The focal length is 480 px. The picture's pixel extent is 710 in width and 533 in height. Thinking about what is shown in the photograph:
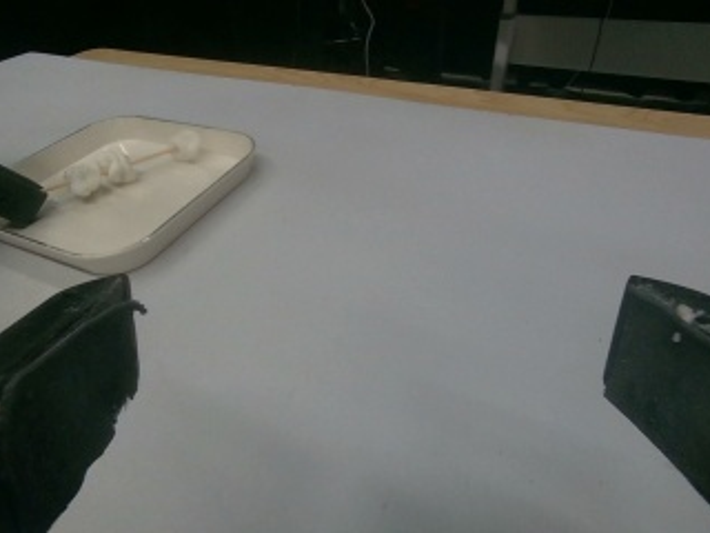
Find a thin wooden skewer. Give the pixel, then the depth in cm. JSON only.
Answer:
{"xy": [154, 158], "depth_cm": 34.7}

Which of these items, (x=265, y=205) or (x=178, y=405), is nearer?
(x=178, y=405)

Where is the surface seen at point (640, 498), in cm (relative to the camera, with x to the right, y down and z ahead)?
(9.1, 7.4, 16.0)

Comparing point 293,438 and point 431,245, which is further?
point 431,245

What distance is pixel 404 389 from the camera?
0.192 m

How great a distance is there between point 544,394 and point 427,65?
1784 millimetres

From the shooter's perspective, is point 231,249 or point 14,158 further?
point 14,158

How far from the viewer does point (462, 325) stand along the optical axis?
21.8 cm

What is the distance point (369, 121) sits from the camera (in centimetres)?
38.9

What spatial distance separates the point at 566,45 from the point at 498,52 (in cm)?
20.1

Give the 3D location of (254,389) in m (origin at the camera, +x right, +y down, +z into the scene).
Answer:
(-0.041, 0.050, 0.192)

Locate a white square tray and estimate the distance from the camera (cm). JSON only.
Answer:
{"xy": [185, 209], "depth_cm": 26.3}

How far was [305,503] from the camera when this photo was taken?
0.519 ft

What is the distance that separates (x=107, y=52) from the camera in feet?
2.125

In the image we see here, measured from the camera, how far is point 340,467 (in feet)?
0.550

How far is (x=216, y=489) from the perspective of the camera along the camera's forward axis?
16.1cm

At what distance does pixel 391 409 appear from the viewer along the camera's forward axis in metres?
0.185

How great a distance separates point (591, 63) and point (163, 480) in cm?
172.7

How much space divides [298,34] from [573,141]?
1413 millimetres
